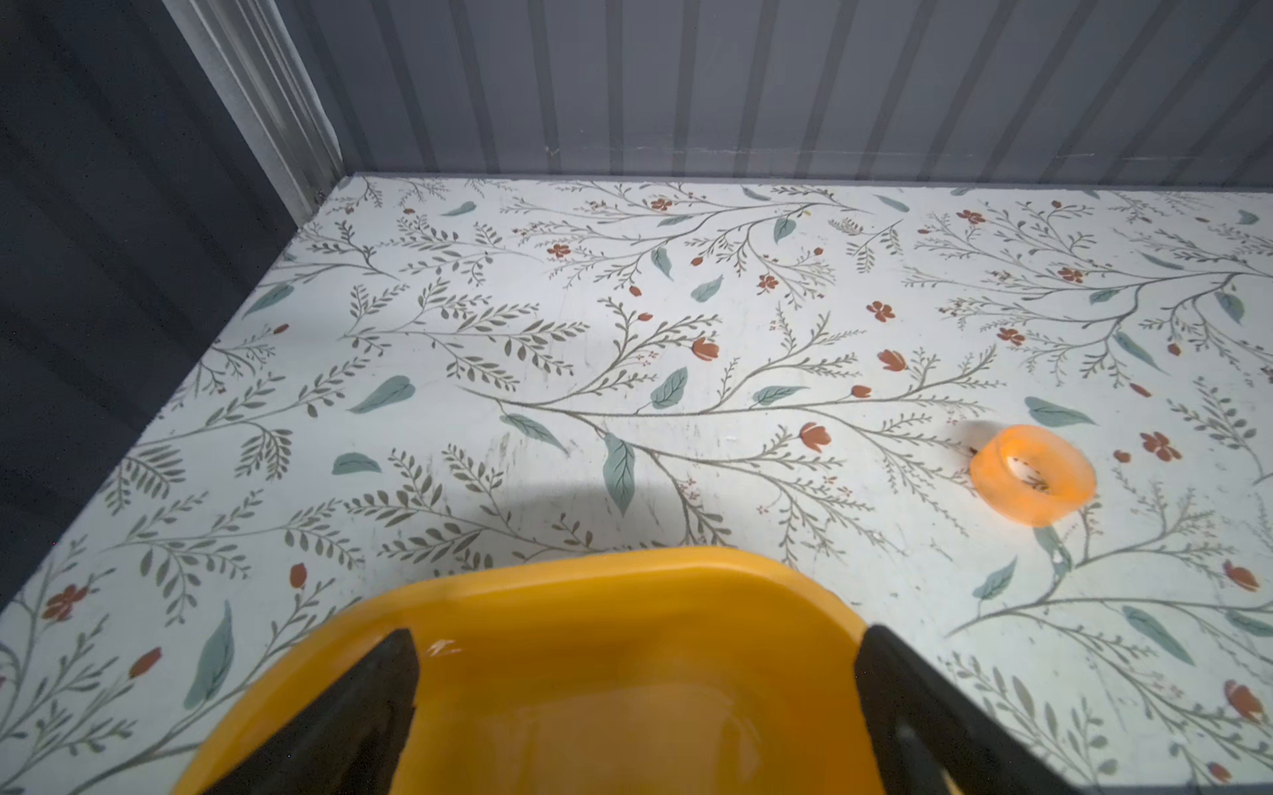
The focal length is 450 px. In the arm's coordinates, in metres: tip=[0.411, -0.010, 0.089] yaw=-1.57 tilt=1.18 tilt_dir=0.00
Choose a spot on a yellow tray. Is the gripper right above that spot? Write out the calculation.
Yellow tray: pixel (620, 578)
Going straight down, the gripper lands at: (633, 713)
Offset right in the picture ≈ -0.003 m
Offset up in the picture ≈ 0.020 m
Picture right, in the arm's axes = (cos(yaw), sin(yaw)) = (cos(-1.57), sin(-1.57)) = (0.001, -1.000)
Picture up, in the arm's axes = (-sin(yaw), cos(yaw)) = (1.000, 0.001)
Move = offset right × picture right + offset up × picture up = -0.003 × (0.001, -1.000) + 0.020 × (1.000, 0.001) = (0.020, 0.003) m
Target = tip + move = (0.411, -0.010) + (0.020, 0.003) = (0.431, -0.007) m
Distance to move = √(0.020² + 0.003²) = 0.02022 m
Lined up (within 0.02 m)? 0.02022 ≥ 0.02, so no
